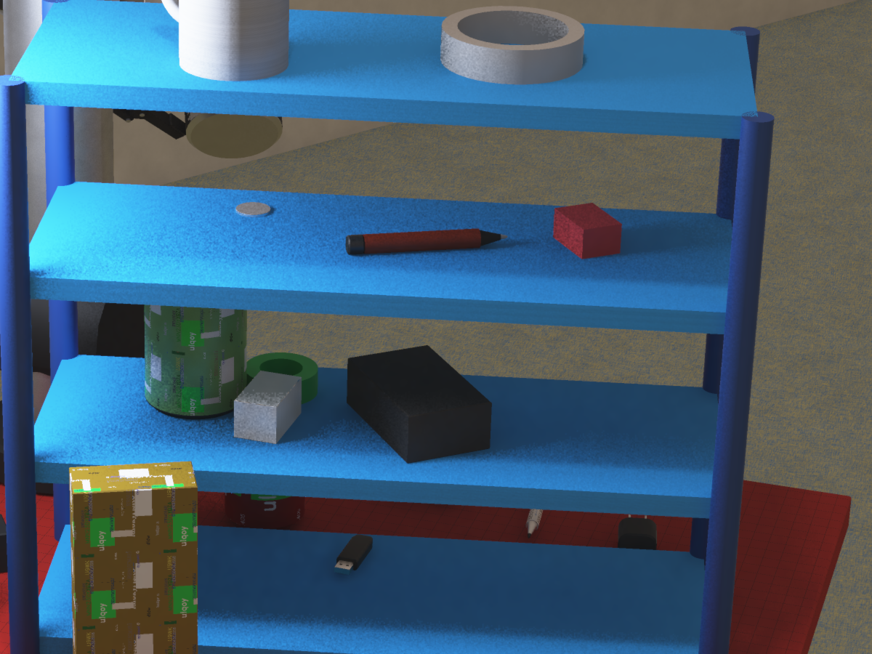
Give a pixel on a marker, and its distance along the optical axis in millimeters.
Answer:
[419, 241], 2002 millimeters

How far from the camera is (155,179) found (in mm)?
5344

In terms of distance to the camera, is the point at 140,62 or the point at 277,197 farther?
the point at 277,197

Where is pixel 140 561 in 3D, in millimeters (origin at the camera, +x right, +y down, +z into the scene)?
(-201, 159, 1947)

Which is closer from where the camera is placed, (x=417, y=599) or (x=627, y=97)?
(x=627, y=97)

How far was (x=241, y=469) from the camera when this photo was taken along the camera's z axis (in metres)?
2.00

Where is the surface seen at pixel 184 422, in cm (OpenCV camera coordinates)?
(-18.2, 6.9, 206.7)

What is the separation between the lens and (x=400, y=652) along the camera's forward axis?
6.739 ft

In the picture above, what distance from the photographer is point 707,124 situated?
1.88 meters

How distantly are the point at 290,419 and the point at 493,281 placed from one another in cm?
20.0

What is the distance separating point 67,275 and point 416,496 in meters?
0.29

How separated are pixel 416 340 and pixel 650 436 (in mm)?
2681

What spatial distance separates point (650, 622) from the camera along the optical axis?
2.11m

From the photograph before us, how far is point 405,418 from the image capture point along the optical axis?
200.9 cm

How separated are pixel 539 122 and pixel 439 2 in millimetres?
3838

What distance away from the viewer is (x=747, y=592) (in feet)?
7.17

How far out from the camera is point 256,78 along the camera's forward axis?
1906 millimetres

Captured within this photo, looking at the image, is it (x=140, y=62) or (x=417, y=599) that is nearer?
(x=140, y=62)
